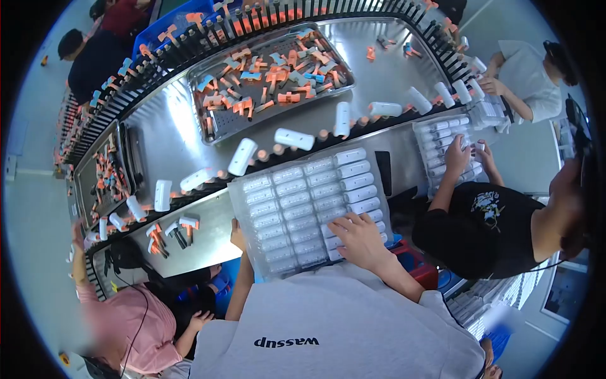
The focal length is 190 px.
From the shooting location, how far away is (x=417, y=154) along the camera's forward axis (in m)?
0.637

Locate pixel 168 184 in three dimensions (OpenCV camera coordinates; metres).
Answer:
(-0.326, -0.019, 0.394)

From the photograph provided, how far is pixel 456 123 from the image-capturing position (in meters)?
0.581

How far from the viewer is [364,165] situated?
0.457 metres

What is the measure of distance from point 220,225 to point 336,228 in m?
0.425

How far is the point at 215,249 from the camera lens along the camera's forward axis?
642 mm

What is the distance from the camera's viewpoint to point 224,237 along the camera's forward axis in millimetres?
642

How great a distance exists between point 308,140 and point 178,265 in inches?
27.91

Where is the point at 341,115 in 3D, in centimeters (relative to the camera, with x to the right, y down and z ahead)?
(8.4, -15.9, 37.9)

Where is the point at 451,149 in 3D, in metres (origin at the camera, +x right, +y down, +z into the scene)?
(0.449, -0.125, 0.442)

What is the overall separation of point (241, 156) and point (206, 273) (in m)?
1.098

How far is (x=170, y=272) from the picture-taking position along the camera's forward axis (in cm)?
64.9

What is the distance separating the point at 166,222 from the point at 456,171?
3.368 ft

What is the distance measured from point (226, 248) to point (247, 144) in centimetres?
43.0

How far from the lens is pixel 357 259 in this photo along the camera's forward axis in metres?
0.365

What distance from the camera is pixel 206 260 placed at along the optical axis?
642mm

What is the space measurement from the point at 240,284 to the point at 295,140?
0.400 meters

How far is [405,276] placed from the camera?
336 mm
